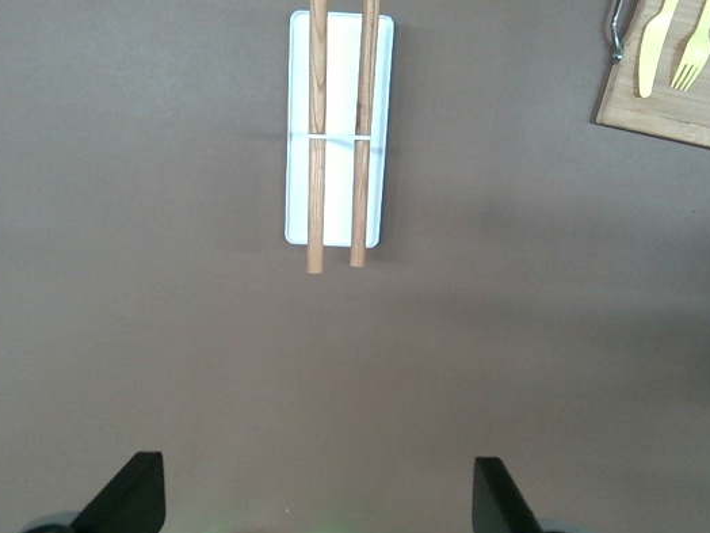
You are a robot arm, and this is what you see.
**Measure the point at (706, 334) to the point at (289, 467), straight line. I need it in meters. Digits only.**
0.55

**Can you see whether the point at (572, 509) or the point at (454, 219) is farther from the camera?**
point at (572, 509)

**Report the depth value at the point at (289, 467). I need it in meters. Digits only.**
0.68

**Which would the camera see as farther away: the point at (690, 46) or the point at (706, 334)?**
point at (706, 334)

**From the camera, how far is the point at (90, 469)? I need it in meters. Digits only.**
0.67

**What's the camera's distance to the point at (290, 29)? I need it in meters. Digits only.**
0.54

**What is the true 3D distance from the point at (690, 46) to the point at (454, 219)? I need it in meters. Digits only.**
0.29

